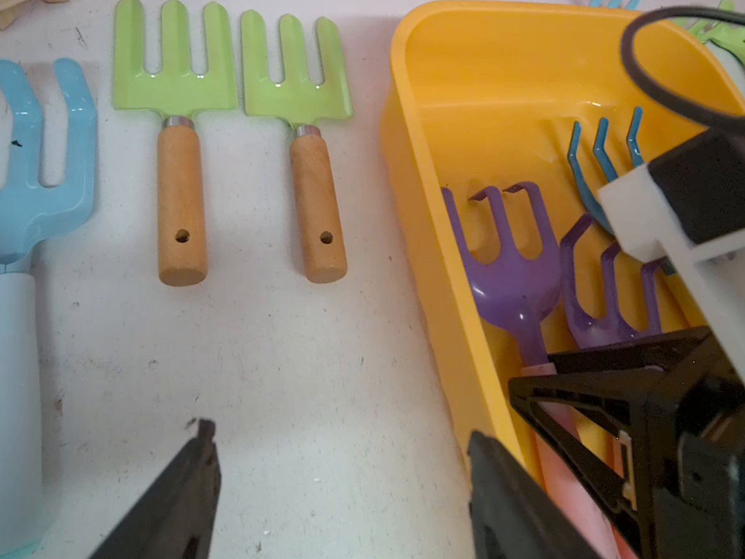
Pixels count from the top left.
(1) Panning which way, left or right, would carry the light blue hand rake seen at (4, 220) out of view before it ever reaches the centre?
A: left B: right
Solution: B
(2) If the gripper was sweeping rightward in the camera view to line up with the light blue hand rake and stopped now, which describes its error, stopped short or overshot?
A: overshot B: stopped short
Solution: A
